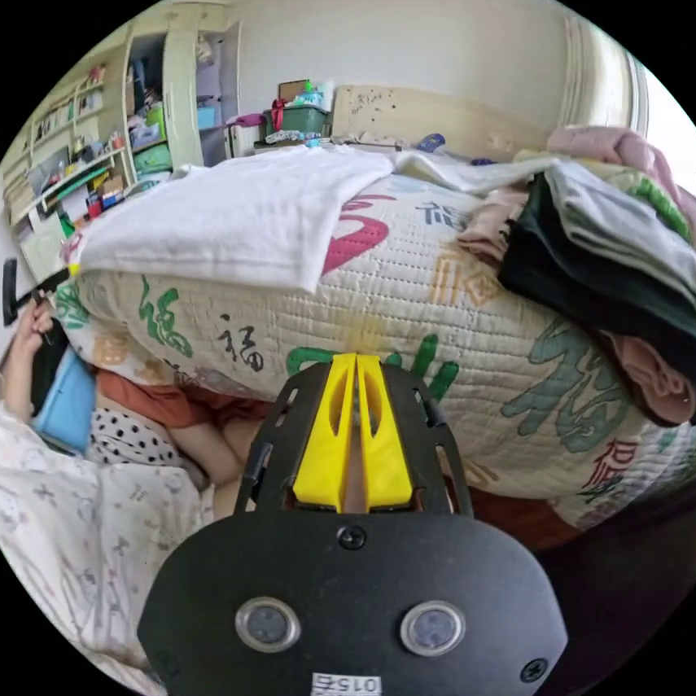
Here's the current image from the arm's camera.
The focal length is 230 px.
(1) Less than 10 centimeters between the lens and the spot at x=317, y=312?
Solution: no
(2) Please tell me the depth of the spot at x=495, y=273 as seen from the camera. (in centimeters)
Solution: 18.0
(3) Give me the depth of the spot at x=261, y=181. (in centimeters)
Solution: 25.0
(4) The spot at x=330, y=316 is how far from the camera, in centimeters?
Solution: 19.6
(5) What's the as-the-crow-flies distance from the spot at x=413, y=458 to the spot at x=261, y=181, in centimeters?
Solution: 34.5
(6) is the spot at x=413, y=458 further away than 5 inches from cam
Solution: no
